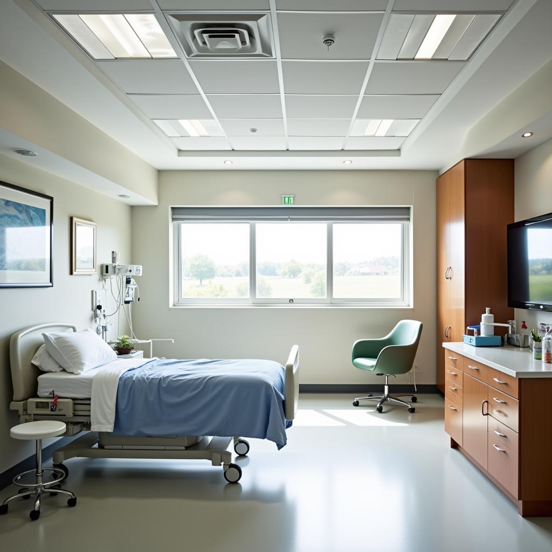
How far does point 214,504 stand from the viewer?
286 cm

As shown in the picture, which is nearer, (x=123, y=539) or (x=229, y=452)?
(x=123, y=539)

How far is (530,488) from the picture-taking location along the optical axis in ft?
8.61

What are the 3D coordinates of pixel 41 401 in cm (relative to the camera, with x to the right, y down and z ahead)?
(-165, 88, 316)

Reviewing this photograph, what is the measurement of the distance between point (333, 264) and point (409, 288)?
993 millimetres

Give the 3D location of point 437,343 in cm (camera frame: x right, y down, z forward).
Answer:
(196, 82, 547)

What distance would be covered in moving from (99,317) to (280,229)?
246 centimetres

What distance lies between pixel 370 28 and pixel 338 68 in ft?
1.70

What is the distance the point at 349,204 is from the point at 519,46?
3.05 m

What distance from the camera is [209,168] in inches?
217

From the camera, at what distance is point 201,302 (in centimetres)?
586

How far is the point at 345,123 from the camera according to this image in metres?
4.10

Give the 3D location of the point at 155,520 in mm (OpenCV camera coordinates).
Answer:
(-715, 1450, 2668)

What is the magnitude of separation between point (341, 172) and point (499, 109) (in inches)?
88.8

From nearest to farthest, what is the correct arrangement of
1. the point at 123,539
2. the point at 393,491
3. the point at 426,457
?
1. the point at 123,539
2. the point at 393,491
3. the point at 426,457

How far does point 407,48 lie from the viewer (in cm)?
277

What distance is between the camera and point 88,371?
343 cm

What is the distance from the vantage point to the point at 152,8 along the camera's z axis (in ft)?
7.58

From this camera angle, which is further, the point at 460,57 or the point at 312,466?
the point at 312,466

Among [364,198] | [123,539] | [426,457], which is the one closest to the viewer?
[123,539]

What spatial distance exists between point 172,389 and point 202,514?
0.85 m

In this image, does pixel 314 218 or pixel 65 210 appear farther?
pixel 314 218

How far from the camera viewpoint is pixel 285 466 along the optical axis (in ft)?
11.2
